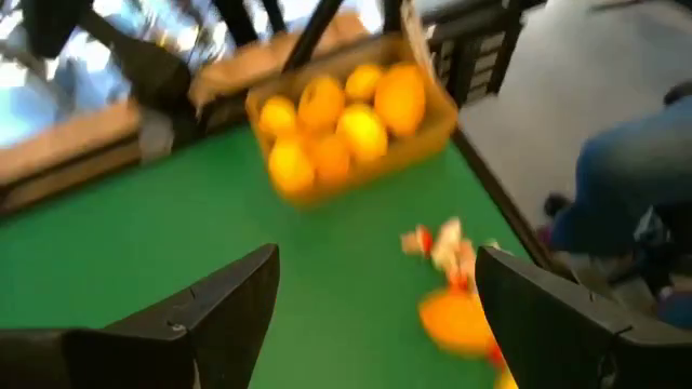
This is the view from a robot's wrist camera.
Looking down the gripper's axis, the fingertips are behind the fruit at pixel (400, 92) by forty centimetres.
The yellow lemon at pixel (361, 129) sits thirty-six centimetres from the gripper's fingertips.
Going by the hand-eye camera, the hand must shift toward the fruit at pixel (400, 92) up.
